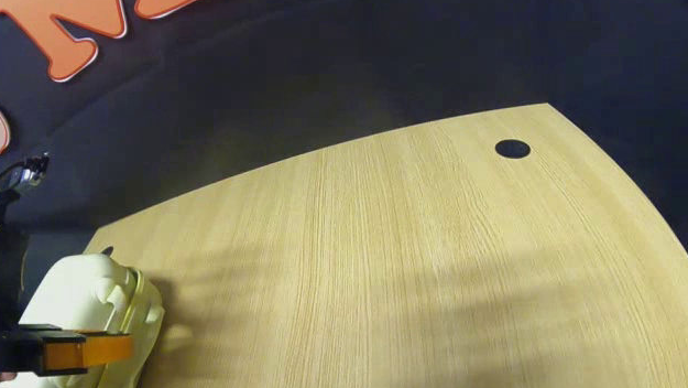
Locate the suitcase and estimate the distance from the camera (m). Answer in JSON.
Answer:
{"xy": [84, 289], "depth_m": 0.327}

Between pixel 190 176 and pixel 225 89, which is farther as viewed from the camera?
pixel 190 176

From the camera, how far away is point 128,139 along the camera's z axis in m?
0.562

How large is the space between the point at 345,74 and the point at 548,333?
1.539 feet

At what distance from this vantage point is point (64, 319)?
0.284 metres

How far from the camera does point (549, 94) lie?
545mm

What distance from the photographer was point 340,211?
512 mm

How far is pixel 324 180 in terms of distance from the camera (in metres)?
0.587

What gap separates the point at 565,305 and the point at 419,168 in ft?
1.023

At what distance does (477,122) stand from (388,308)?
0.415m

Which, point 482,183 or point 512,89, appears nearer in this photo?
point 482,183

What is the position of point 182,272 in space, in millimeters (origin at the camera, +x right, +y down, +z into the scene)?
(-259, 137, 513)

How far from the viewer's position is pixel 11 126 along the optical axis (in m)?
0.459

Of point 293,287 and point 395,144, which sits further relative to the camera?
point 395,144

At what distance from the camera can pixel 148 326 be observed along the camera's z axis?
0.381m

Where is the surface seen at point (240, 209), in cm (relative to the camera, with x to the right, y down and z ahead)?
(-17.8, 2.8, 59.8)

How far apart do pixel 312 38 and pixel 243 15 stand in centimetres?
10.2

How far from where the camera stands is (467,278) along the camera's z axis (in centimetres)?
35.7
